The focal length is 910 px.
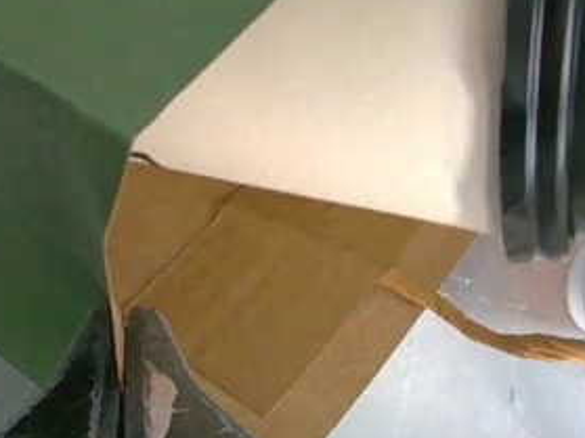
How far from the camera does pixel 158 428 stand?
0.092m

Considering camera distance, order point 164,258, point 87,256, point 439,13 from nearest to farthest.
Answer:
1. point 87,256
2. point 439,13
3. point 164,258

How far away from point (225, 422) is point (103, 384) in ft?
0.057

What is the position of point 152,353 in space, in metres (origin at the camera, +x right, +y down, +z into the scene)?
(-0.018, 0.017, 0.116)

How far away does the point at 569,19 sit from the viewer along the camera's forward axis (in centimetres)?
12.5

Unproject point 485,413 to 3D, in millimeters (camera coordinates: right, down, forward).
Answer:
(115, 120, 585)

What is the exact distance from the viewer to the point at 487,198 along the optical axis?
14.6 centimetres

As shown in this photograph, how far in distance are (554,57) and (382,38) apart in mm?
24

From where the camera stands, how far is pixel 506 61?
131 millimetres

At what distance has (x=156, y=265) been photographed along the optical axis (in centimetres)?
19.7

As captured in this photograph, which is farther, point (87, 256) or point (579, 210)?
point (579, 210)

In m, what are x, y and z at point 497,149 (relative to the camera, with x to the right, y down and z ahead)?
(0.029, -0.010, 0.140)

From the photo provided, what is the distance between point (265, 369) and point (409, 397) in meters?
0.369

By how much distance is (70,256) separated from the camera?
11.5 cm

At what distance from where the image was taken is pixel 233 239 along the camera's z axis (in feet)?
0.664

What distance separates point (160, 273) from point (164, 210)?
0.063 ft

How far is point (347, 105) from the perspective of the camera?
143mm

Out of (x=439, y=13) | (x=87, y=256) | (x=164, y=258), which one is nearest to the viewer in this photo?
(x=87, y=256)

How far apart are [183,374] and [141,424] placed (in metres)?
0.017

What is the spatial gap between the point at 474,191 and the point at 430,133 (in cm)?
1.2

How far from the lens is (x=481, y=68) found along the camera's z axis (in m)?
0.135
